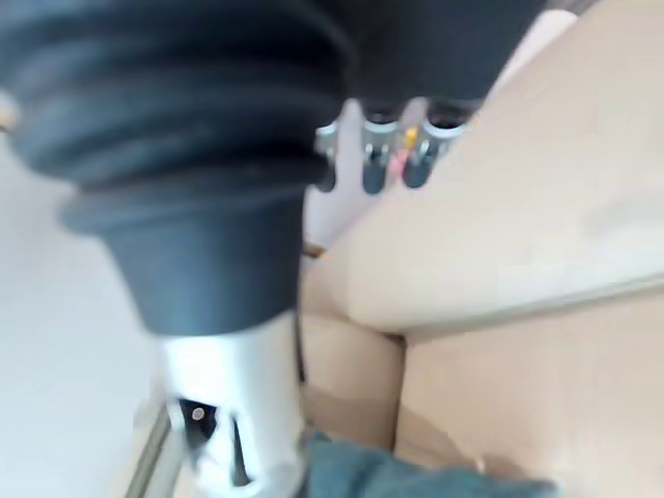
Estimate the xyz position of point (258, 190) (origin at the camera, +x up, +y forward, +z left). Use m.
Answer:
(0.014, 0.063, 0.013)

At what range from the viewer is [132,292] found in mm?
83

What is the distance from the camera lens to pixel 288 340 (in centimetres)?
10.7

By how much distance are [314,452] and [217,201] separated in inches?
14.65

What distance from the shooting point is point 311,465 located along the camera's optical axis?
33.9cm

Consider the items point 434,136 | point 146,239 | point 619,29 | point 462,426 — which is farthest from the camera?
point 462,426

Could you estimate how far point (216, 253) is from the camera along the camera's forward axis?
0.240 feet

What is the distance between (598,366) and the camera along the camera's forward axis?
0.815 feet

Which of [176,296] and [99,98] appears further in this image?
[176,296]

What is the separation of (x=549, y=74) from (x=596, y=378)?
0.27m

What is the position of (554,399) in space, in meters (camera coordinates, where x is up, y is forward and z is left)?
(-0.123, 0.274, -0.205)

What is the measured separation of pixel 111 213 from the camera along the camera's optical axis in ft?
0.20

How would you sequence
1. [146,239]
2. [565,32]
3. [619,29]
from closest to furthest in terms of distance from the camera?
[146,239] < [619,29] < [565,32]

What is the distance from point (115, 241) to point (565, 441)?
34.2 cm

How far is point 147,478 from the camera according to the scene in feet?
1.65

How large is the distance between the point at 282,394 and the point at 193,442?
0.04 meters

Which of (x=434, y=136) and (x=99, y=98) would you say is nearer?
(x=99, y=98)

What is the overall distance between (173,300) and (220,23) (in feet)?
0.21

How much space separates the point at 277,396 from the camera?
0.11m

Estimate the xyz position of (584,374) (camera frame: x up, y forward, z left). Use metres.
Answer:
(-0.094, 0.257, -0.217)

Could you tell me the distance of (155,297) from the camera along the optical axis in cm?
8.1

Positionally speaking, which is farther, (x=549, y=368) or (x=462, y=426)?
(x=462, y=426)

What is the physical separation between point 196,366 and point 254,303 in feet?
0.10
